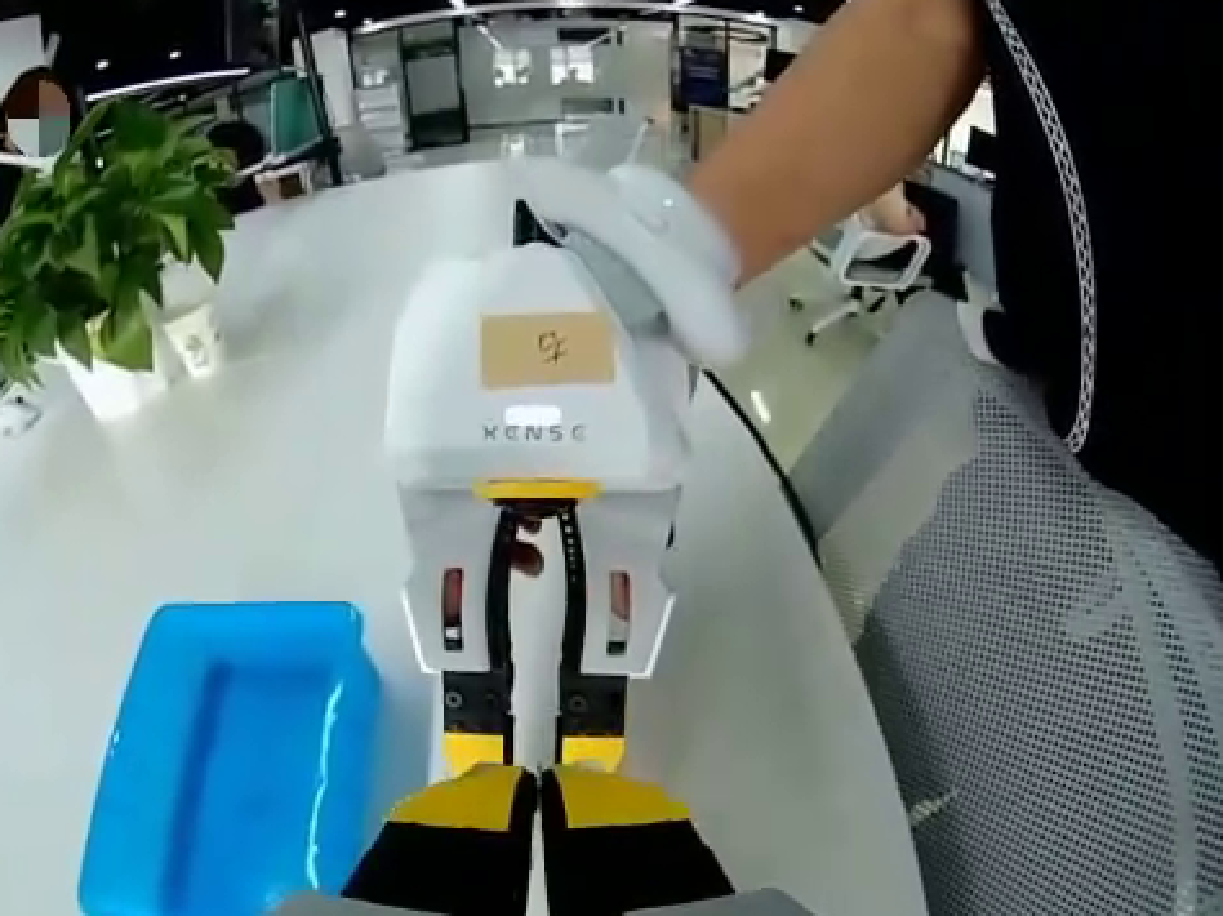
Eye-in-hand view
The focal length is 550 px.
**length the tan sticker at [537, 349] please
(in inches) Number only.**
1.0

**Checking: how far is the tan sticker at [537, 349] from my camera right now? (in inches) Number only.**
3.8

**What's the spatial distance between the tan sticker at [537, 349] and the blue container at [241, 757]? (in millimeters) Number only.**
246

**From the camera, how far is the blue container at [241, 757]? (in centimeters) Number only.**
22.6

